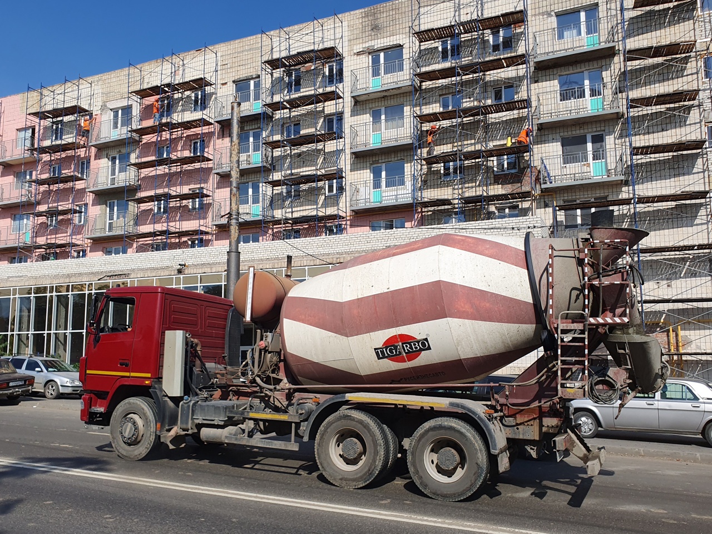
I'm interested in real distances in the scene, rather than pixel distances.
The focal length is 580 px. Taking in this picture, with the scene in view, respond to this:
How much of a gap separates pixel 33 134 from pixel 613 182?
1550 inches

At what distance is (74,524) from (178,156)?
33.8 meters

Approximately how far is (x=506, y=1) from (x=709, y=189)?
13180 mm

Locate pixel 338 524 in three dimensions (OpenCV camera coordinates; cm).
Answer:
(-18, 266, 599)

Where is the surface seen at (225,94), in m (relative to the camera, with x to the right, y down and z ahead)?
(-8.14, -10.73, 35.97)

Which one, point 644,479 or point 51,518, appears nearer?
point 51,518

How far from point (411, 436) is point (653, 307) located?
67.3ft

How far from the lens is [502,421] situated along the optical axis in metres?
7.25

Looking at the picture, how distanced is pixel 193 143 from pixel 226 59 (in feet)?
18.5

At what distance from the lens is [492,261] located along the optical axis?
294 inches

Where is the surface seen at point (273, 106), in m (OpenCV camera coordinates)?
(-4.77, -9.27, 33.44)

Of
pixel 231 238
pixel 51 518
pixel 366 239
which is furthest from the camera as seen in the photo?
pixel 366 239

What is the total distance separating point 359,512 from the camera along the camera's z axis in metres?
6.45

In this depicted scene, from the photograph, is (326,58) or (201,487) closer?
(201,487)

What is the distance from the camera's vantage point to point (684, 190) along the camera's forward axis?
2484 cm

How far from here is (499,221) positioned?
22.3m

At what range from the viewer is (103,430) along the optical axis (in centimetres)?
1304

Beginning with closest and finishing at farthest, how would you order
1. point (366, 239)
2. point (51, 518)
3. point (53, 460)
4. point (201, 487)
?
point (51, 518) → point (201, 487) → point (53, 460) → point (366, 239)

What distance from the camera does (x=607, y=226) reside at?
23.5ft

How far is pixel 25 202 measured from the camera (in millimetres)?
42156

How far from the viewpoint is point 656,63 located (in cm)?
2552

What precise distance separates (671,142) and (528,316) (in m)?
22.1

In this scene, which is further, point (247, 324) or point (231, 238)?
point (231, 238)
